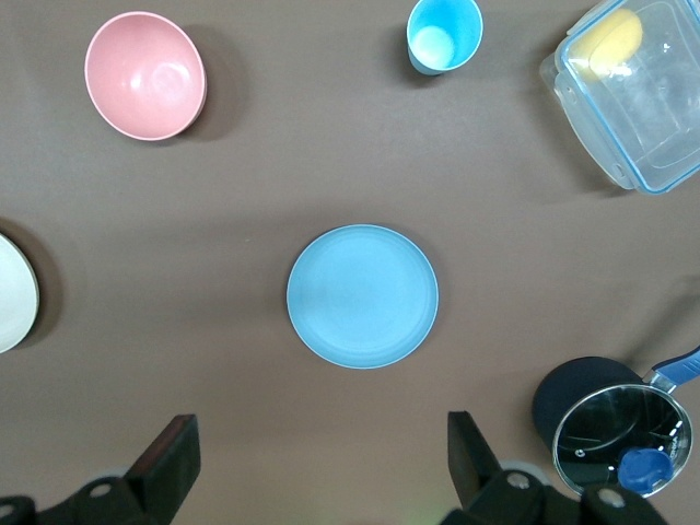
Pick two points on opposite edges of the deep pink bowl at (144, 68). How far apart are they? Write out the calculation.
Real span ~ 13.3 cm
Opposite edges: (93, 101), (196, 50)
Apparent span = sqrt((196 - 93)**2 + (101 - 50)**2) = 115 px
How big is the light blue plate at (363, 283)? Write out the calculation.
Real span ~ 20.2 cm
Opposite edges: (287, 296), (438, 296)
Apparent span = 438 - 287 = 151 px
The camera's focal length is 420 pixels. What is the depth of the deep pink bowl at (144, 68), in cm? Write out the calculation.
Distance from the camera = focal length * real span / apparent span = 420 * 13.3 / 115 = 48.6 cm
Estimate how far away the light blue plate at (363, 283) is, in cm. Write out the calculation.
Distance from the camera = focal length * real span / apparent span = 420 * 20.2 / 151 = 56.2 cm
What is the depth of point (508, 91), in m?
0.515
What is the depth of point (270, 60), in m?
0.514
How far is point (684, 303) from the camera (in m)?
0.571
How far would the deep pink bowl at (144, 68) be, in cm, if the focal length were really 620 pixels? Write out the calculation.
Distance from the camera = focal length * real span / apparent span = 620 * 13.3 / 115 = 71.7 cm
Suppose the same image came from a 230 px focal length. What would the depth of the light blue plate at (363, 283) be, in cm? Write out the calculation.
Distance from the camera = focal length * real span / apparent span = 230 * 20.2 / 151 = 30.8 cm
